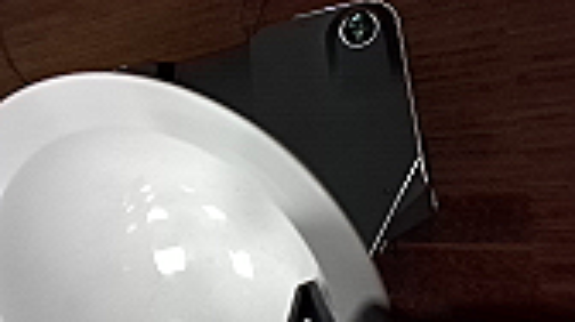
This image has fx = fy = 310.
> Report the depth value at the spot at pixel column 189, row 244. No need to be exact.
156 mm
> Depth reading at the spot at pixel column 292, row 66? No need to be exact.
452 mm
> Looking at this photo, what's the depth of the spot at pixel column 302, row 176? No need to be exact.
111 mm
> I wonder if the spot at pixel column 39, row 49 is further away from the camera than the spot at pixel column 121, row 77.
yes
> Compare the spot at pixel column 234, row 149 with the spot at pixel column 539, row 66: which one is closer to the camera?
the spot at pixel column 234, row 149
